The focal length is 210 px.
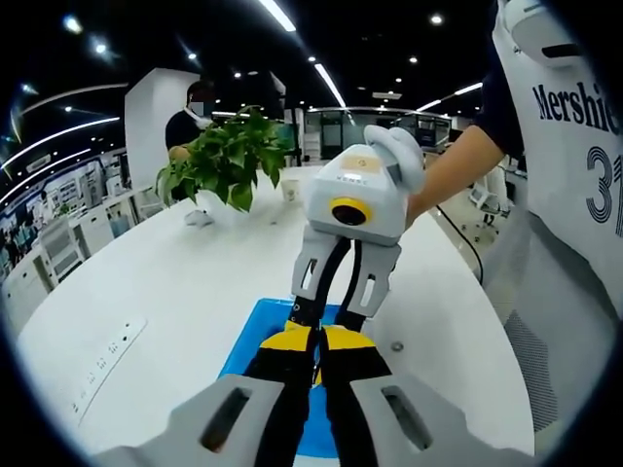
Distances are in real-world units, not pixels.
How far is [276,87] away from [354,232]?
1813 mm

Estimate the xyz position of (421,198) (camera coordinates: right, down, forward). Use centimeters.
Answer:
(12.5, -4.1, 21.3)

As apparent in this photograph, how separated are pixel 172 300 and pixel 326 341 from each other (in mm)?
341

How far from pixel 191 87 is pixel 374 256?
164.1cm

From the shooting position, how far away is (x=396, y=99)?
4.59 meters

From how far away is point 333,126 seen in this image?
545.9cm

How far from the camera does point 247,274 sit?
374 mm

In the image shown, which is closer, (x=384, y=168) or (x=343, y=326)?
(x=384, y=168)

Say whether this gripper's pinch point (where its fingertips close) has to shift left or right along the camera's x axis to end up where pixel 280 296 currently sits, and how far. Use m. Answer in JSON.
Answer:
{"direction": "left", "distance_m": 0.059}

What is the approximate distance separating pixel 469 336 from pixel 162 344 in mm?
444

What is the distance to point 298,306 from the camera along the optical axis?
0.16m

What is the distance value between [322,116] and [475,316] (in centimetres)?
625.8

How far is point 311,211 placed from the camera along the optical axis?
0.15m

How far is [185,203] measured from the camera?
2.988 feet

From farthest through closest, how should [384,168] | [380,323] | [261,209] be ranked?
[261,209], [380,323], [384,168]

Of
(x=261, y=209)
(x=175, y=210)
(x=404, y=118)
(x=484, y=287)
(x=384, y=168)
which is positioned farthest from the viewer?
(x=404, y=118)

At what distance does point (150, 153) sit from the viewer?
2.18m

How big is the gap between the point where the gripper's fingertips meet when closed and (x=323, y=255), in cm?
7.1

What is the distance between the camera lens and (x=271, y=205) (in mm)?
741

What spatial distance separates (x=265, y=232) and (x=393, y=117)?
617.0cm

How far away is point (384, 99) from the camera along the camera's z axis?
4.78 meters

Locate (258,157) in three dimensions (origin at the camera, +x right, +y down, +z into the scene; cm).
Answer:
(-14.6, -20.1, 49.2)

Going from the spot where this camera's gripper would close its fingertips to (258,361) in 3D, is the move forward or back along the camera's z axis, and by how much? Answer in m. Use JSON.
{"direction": "back", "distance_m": 0.047}

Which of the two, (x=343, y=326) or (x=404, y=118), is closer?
(x=343, y=326)

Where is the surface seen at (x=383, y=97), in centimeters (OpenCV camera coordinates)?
(189.1, -379.4, 454.4)

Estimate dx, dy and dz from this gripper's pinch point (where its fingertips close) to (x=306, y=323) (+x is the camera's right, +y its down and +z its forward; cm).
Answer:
(-1.0, 1.2, 3.7)
